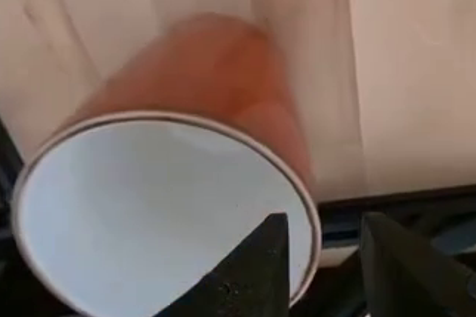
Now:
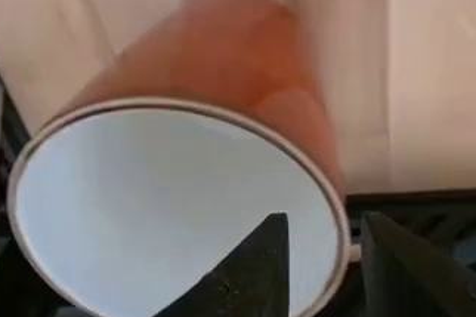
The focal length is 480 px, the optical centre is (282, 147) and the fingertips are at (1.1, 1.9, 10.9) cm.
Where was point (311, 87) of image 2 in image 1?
[285, 99]
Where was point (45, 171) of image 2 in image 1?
[46, 184]
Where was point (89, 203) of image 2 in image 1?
[86, 210]
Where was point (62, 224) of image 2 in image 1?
[63, 231]
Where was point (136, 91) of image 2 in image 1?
[126, 106]
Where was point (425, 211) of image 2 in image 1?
[400, 211]
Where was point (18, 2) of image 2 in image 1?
[9, 38]
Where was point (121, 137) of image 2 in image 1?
[115, 149]
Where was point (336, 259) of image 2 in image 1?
[308, 264]
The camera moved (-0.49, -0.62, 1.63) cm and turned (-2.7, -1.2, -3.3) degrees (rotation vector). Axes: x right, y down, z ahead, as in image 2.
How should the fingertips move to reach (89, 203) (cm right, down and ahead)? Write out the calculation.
Match in image 1: (86, 210)
Lens distortion: small
With the camera's turn undone = (86, 210) rotated by (2.7, 1.2, 3.3) degrees = (96, 176)
Disparity in y = 176 - 203 = -27 px
Pixels from centre = 176 - 147 = 29 px
Depth = (focal length · move down - pixels from centre · move ahead) / disparity = (480 · (-0.62) - 29 · 1.63) / (-27) = (-297.6 - 47.27) / (-27) = -344.87 / (-27) = 12.8 cm
Right of the camera = (x - centre x) · depth / focal length = (89 - 282) · 12.8 / 480 = -5.1 cm
Down from the camera = (y - centre y) · depth / focal length = (203 - 147) · 12.8 / 480 = 1.5 cm
Offset = (right, down, depth) - fingertips = (-5.1, 1.5, 12.8) - (1.1, 1.9, 10.9) = (-6.2, -0.4, 1.9) cm
Between the fingers? no
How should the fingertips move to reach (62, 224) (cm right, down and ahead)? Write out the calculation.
Match in image 1: (63, 231)
Lens distortion: small
With the camera's turn undone = (63, 231) rotated by (2.7, 1.2, 3.3) degrees = (73, 195)
Disparity in y = 195 - 224 = -29 px
Pixels from centre = 195 - 147 = 48 px
Depth = (focal length · move down - pixels from centre · move ahead) / disparity = (480 · (-0.62) - 48 · 1.63) / (-29) = (-297.6 - 78.24) / (-29) = -375.84 / (-29) = 13.0 cm
Right of the camera = (x - centre x) · depth / focal length = (62 - 282) · 13.0 / 480 = -6.0 cm
Down from the camera = (y - centre y) · depth / focal length = (224 - 147) · 13.0 / 480 = 2.1 cm
Offset = (right, down, depth) - fingertips = (-6.0, 2.1, 13.0) - (1.1, 1.9, 10.9) = (-7.1, 0.2, 2.1) cm
Between the fingers? no
